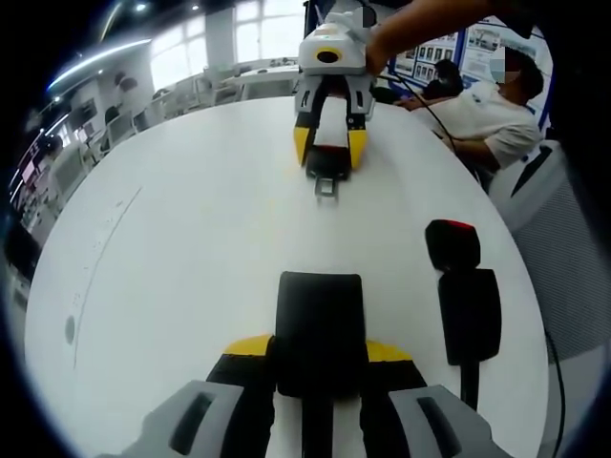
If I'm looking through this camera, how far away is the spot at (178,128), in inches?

15.2

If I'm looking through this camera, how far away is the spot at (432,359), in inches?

4.5

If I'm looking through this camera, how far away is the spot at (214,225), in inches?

7.2

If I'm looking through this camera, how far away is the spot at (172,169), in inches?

10.0

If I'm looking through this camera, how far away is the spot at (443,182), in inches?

9.5

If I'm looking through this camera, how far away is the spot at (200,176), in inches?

9.2

